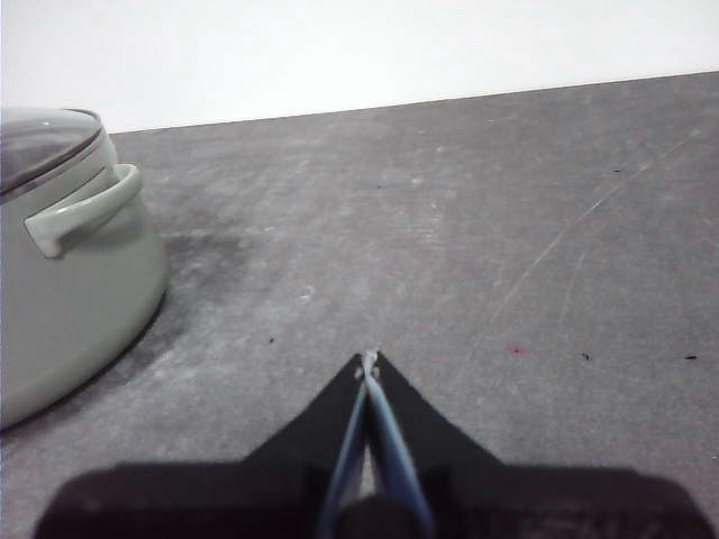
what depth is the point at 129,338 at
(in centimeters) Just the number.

34.1

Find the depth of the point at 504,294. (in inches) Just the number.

13.5

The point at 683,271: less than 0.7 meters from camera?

Yes

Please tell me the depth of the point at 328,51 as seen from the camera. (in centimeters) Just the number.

73.6

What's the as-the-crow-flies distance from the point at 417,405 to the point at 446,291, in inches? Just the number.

10.3

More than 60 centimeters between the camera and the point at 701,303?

No

